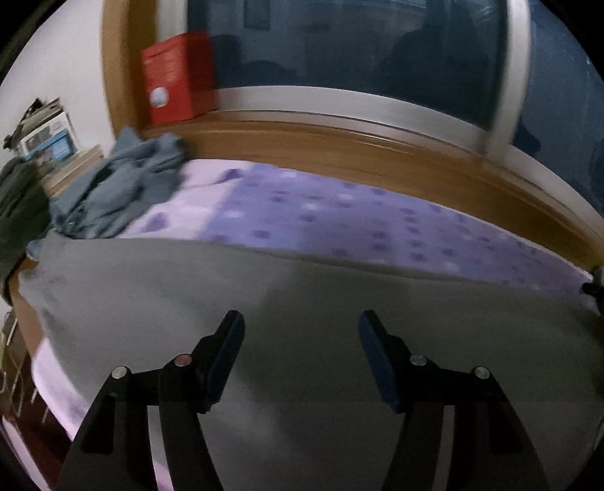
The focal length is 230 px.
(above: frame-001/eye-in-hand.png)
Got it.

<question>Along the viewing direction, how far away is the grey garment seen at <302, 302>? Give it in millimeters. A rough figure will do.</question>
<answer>184 millimetres</answer>
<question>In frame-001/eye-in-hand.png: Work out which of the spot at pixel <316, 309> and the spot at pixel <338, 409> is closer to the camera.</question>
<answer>the spot at pixel <338, 409></answer>
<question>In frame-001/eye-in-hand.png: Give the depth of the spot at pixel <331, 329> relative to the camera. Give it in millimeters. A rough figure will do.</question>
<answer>169 millimetres</answer>
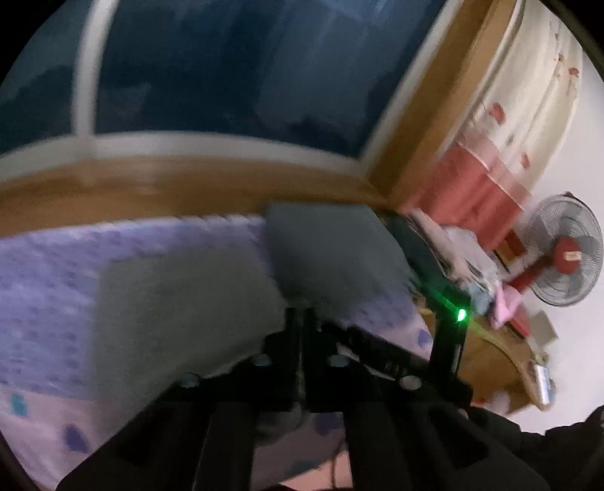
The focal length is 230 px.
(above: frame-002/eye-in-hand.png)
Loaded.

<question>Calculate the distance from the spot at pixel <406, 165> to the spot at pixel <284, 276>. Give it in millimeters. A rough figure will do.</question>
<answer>406 millimetres</answer>
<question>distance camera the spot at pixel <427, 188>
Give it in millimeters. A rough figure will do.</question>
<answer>550 millimetres</answer>
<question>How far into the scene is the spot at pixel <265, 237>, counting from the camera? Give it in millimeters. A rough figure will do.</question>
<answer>401 millimetres</answer>
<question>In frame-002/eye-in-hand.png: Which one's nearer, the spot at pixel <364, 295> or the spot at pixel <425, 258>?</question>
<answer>the spot at pixel <364, 295></answer>
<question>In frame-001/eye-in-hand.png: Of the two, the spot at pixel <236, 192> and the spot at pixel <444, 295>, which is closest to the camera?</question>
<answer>the spot at pixel <444, 295></answer>
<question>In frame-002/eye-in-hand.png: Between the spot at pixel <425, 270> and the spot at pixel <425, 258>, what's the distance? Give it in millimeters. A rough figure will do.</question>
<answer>27 millimetres</answer>
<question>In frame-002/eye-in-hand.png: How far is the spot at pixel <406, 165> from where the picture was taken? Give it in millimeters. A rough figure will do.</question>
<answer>498 millimetres</answer>
